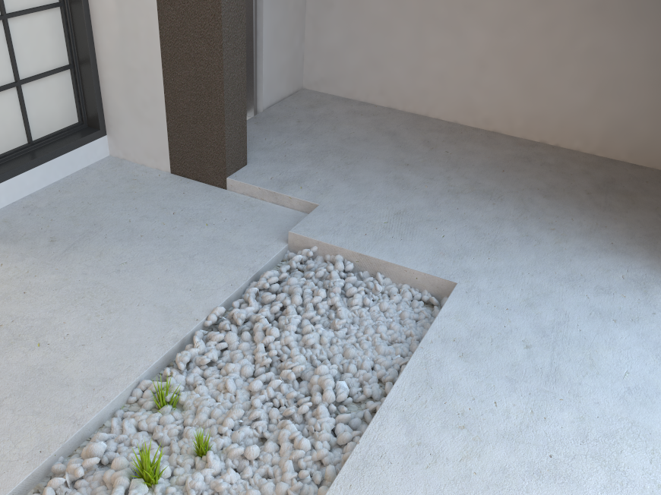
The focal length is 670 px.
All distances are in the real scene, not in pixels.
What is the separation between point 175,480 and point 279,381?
447 mm

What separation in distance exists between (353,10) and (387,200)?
141cm

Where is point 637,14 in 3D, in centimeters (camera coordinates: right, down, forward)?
(144, -109, 325)

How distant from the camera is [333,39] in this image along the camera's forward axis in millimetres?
3990

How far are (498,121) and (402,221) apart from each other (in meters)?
1.27

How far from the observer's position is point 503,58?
11.8 feet

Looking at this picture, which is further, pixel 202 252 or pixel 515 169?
pixel 515 169

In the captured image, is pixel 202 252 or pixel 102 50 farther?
pixel 102 50

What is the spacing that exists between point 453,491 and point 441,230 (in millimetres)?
1347

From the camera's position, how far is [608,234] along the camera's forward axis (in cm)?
284

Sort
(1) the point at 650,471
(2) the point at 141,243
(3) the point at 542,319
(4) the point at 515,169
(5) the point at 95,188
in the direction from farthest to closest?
(4) the point at 515,169
(5) the point at 95,188
(2) the point at 141,243
(3) the point at 542,319
(1) the point at 650,471

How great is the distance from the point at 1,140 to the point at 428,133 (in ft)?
6.85

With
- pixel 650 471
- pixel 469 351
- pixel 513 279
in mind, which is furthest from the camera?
pixel 513 279

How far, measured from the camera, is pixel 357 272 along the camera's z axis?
2629 mm

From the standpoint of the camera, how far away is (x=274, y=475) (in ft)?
5.69

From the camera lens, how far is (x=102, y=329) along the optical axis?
218cm

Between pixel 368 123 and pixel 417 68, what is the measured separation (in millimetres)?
421

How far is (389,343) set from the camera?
2275mm

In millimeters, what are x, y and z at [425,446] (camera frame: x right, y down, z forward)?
(253, 530, 1751)

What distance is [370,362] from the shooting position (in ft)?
7.03

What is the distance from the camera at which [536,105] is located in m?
3.63

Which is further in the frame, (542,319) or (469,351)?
(542,319)

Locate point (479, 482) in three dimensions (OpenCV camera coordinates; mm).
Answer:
(378, 597, 1656)
